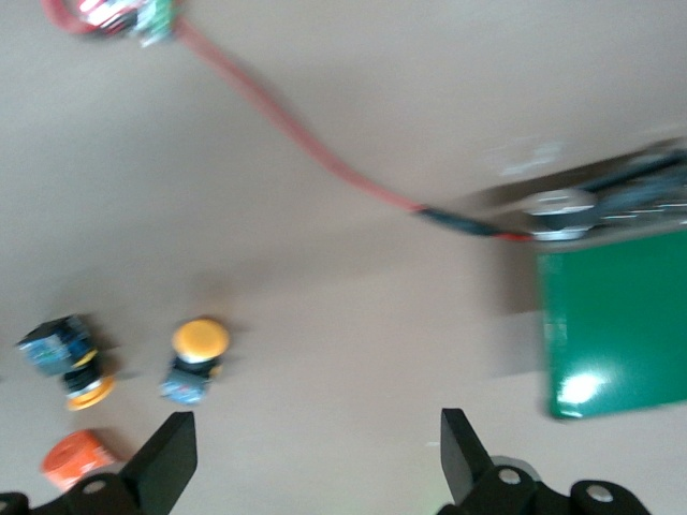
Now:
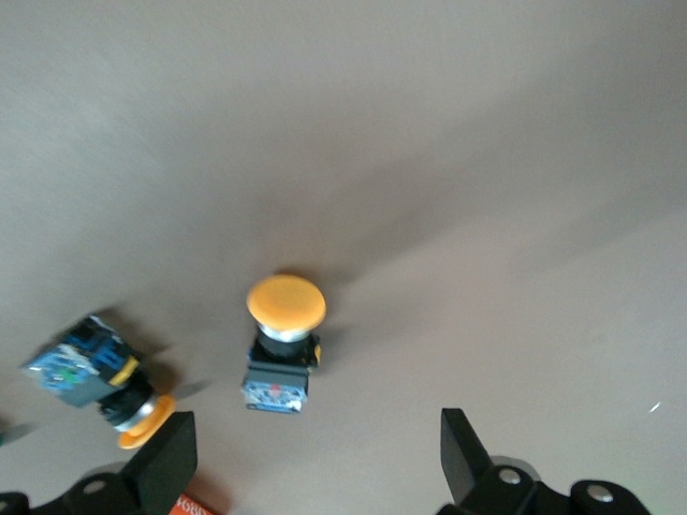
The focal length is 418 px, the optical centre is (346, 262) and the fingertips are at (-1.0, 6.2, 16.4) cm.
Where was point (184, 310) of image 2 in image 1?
[135, 326]
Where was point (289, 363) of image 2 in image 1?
[197, 374]
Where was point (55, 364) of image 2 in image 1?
[40, 346]
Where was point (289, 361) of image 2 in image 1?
[196, 373]
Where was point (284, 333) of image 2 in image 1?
[195, 358]
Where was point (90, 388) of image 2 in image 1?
[59, 366]
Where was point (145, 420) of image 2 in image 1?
[91, 392]
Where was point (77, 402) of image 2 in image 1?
[46, 373]
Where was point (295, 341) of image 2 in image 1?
[201, 363]
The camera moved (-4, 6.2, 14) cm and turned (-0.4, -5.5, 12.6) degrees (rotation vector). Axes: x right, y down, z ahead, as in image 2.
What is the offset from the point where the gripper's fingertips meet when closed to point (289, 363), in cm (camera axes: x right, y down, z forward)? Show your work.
In image 1: (197, 374)
Lens distortion: small, but there's too little parallax to triangulate reliably
Estimated depth ≈ 22.3 cm
Right of the camera = (x − centre x) × depth ÷ focal length = (289 − 346) × 22.3 ÷ 418 = -3.0 cm
Down from the camera = (y − centre y) × depth ÷ focal length = (363 − 262) × 22.3 ÷ 418 = 5.4 cm
Offset = (right, down, depth) − fingertips = (-3.0, 5.4, 22.3) − (-1.0, 6.2, 16.4) = (-2.0, -0.8, 5.9) cm
Between the fingers? no
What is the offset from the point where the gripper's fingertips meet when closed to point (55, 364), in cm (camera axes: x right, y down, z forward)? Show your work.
In image 1: (40, 346)
Lens distortion: small
Without the rotation = (40, 346) rotated by (0.4, 5.5, -12.6) degrees = (121, 395)
Disparity in x = 121 − 55 = 66 px
Pixels from centre = 121 − 346 = -225 px
Depth = (focal length × move right − pixels from centre × move ahead) ÷ disparity = (418 × (-4) − (-225) × 14) ÷ 66 = (-1672 − (-3150)) ÷ 66 = 1478 ÷ 66 = 22.4 cm
Right of the camera ≈ -15.8 cm
Down from the camera ≈ 5.6 cm
Offset = (right, down, depth) − fingertips = (-15.8, 5.6, 22.4) − (-1.0, 6.2, 16.4) = (-14.8, -0.6, 6.0) cm
Between the fingers? no
